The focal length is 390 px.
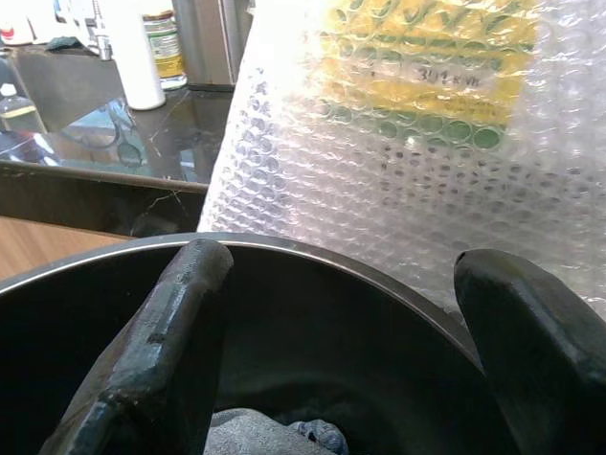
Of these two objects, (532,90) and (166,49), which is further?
(166,49)

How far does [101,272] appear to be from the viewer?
21.8cm

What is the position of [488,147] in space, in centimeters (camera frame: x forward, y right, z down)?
(16.1, 7.8, -3.4)

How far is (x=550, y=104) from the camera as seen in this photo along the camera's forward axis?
142mm

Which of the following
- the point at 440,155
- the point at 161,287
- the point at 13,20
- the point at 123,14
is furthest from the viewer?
the point at 13,20

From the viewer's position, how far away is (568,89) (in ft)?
0.450

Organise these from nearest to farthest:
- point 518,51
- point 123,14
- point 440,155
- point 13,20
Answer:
point 518,51, point 440,155, point 123,14, point 13,20

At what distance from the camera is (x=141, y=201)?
50.7cm

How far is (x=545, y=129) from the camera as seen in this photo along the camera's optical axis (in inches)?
5.82

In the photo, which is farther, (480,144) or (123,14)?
(123,14)

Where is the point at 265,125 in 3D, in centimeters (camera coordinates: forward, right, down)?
(19.9, -1.9, -5.3)

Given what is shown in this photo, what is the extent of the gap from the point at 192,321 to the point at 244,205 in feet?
0.548

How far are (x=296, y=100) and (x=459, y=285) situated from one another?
120mm

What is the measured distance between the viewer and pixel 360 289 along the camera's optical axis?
181 millimetres

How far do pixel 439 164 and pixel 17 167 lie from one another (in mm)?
559

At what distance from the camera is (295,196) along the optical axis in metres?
0.211

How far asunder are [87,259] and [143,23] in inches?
17.14

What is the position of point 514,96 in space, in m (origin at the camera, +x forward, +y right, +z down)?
(0.146, 0.081, -0.050)

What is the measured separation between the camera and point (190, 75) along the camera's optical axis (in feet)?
2.037

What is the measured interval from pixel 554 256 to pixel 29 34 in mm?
1190

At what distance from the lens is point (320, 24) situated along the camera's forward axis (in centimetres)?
16.1

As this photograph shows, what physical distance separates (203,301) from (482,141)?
137 millimetres

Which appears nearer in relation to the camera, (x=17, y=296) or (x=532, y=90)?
(x=532, y=90)
